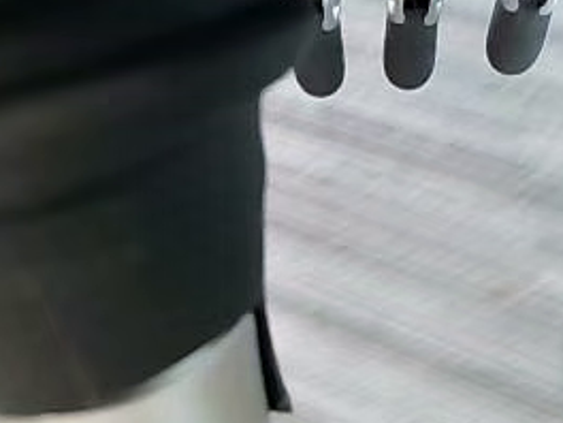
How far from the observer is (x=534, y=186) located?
0.534 m

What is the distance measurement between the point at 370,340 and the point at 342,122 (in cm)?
20.6

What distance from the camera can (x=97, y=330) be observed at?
0.063m

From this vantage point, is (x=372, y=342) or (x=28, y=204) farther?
(x=372, y=342)

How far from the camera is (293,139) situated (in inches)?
25.32

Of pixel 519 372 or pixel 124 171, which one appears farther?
pixel 519 372

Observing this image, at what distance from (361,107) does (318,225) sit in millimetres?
121

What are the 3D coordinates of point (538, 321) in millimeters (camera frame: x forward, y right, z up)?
(535, 217, -93)

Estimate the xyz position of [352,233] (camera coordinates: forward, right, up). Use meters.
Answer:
(0.614, 0.069, -0.021)

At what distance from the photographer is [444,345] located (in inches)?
22.64

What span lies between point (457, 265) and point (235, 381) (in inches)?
20.59

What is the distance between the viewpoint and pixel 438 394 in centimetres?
57.9

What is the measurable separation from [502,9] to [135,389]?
0.135 metres

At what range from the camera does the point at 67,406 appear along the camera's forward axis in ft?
0.212

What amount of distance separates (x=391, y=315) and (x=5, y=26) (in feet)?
1.878

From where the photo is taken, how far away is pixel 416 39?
0.570 ft

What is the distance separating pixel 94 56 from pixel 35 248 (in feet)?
0.058

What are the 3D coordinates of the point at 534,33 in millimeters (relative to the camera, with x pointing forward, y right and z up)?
(162, 67, 47)

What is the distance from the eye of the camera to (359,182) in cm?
61.1

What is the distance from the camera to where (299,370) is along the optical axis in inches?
25.25

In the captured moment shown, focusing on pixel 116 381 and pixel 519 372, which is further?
pixel 519 372
